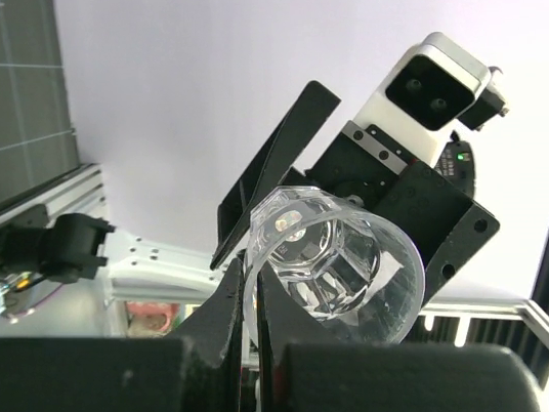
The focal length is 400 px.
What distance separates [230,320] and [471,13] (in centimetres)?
78.1

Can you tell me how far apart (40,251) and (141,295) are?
1.367 ft

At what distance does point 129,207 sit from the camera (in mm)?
842

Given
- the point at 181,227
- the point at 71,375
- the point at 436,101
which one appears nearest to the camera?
the point at 71,375

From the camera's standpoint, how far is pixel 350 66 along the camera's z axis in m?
0.732

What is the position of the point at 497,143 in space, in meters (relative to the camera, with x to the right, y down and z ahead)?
(0.417, -0.116, 0.768)

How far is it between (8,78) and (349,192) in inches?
21.06

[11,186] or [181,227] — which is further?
[181,227]

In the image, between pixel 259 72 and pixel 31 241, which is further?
pixel 259 72

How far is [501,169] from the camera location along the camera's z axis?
785 mm

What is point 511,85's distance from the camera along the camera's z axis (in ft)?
2.405

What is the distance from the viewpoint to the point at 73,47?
2.293 ft

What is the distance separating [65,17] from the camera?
677 millimetres

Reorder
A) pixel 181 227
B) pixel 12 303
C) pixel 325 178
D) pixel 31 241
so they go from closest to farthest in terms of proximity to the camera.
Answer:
pixel 325 178 < pixel 31 241 < pixel 12 303 < pixel 181 227

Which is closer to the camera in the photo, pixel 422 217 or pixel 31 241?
pixel 422 217

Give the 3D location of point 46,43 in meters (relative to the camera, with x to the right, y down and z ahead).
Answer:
(-0.367, -0.262, 0.635)

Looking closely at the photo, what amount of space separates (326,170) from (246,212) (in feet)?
0.265

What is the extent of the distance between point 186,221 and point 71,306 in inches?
10.83

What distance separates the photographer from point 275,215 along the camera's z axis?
15.0cm

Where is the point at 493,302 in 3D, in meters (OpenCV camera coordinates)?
(0.471, 0.209, 0.873)

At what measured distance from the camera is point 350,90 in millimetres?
746

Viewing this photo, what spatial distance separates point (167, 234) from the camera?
85.9cm

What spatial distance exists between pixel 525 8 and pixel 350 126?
638 millimetres
